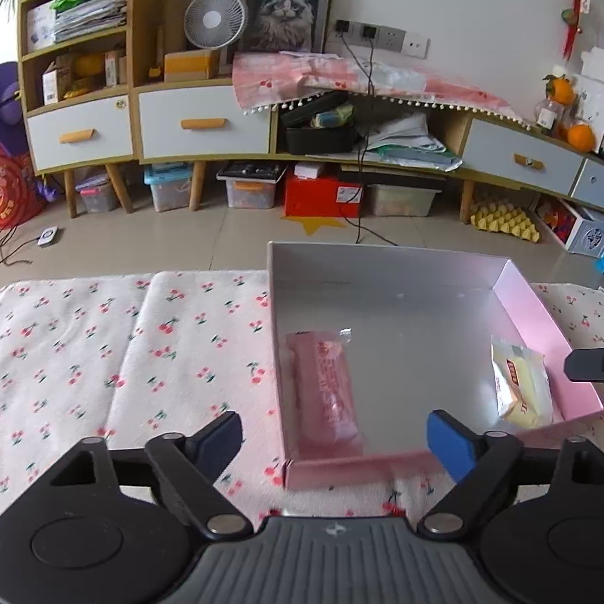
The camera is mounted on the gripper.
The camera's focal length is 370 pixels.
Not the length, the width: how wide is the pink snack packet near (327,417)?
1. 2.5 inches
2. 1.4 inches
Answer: 2. 1.4 inches
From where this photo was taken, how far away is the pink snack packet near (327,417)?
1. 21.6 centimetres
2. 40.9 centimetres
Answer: 1. 21.6 centimetres
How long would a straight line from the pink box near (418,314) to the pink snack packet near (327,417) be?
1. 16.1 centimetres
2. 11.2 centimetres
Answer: 1. 16.1 centimetres
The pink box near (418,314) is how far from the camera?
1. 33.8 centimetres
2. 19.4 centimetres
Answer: 1. 33.8 centimetres
